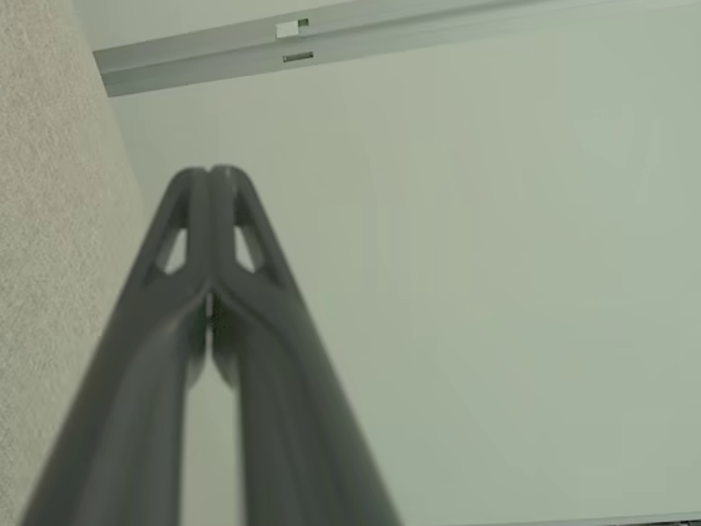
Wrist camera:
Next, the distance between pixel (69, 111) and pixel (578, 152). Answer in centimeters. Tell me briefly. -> Somewhere around 68.4 cm.
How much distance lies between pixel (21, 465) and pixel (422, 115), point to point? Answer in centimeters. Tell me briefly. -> Somewhere around 65.3 cm.
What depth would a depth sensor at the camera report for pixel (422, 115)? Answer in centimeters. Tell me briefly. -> Depth: 81.6 cm.
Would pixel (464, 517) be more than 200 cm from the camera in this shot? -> No.
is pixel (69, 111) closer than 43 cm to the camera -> Yes.
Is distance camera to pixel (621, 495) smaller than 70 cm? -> No.
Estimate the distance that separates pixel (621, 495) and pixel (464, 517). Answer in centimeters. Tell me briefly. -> Roughly 26.3 cm in a straight line.
